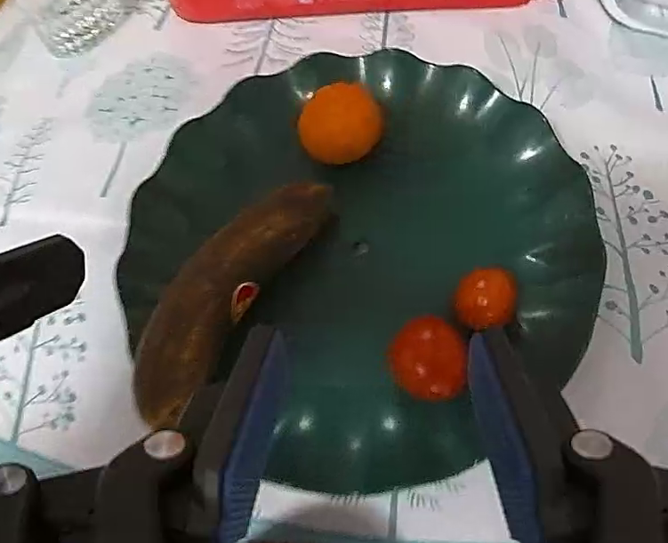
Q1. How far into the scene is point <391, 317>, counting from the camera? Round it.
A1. 26 cm

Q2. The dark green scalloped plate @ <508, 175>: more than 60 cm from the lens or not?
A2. No

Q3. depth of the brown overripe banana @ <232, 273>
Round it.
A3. 24 cm

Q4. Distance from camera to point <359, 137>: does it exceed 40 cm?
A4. No

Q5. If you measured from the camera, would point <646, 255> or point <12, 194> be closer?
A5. Point <646, 255>

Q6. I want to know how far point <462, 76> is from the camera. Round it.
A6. 29 cm

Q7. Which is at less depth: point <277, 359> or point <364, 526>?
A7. Point <277, 359>

